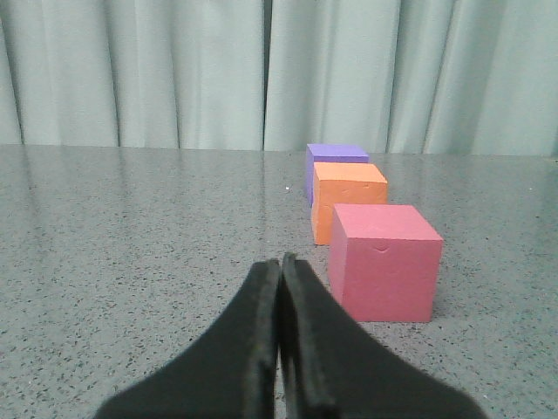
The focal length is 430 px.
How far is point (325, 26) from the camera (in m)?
0.696
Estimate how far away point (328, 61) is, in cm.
70.9
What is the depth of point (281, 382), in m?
0.233
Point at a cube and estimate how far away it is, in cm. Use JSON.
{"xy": [386, 249], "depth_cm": 26.3}
